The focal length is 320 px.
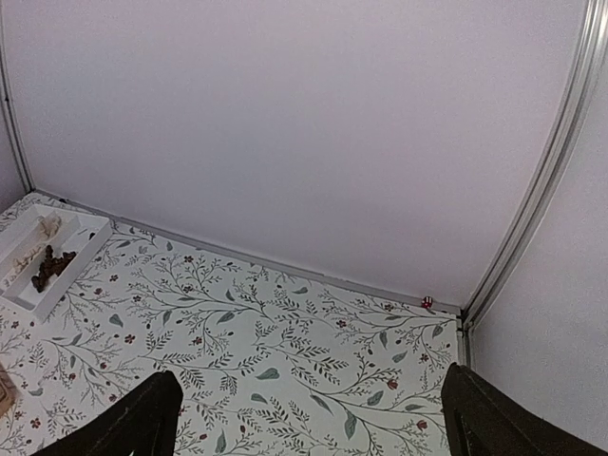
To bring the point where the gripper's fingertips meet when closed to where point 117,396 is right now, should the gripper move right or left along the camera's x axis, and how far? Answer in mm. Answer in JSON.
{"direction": "left", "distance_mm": 253}

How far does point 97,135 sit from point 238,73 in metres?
0.363

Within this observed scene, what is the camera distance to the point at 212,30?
0.399 metres

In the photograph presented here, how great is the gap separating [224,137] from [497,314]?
0.533 metres

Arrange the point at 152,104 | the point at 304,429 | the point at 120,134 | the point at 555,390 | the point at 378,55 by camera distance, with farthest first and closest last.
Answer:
the point at 120,134
the point at 152,104
the point at 378,55
the point at 304,429
the point at 555,390

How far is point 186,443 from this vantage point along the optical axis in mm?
312

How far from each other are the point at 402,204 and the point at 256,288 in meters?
0.273

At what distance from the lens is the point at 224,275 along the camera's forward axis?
0.552 m

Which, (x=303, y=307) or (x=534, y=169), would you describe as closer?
(x=534, y=169)

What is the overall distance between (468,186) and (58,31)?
81.6cm

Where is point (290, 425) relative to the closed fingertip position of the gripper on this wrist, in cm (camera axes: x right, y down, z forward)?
(-2.1, 19.6, 25.8)

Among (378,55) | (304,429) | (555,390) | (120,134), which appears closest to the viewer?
(555,390)

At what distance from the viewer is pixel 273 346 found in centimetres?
44.7

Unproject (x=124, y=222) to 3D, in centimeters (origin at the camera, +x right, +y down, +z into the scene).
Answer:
(-39.8, -0.6, 63.9)

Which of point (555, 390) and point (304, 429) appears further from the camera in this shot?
point (304, 429)

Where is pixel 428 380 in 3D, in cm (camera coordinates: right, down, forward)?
(17.9, 22.5, 41.2)

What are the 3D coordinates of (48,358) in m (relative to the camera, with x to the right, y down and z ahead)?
(-0.389, 0.201, 0.355)

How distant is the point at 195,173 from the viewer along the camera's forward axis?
548 millimetres

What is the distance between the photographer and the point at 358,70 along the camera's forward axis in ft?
1.270

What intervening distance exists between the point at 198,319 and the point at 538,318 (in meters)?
0.492

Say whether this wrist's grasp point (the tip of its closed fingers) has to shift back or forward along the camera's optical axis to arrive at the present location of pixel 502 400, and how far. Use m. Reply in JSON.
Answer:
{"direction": "back", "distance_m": 0.027}

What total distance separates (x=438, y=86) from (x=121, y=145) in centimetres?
57.0

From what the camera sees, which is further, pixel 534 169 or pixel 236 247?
pixel 236 247

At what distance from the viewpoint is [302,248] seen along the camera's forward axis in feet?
1.888

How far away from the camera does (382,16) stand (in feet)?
1.110

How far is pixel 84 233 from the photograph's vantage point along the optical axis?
59.4 cm

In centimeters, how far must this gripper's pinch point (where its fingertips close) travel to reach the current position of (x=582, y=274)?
36.0
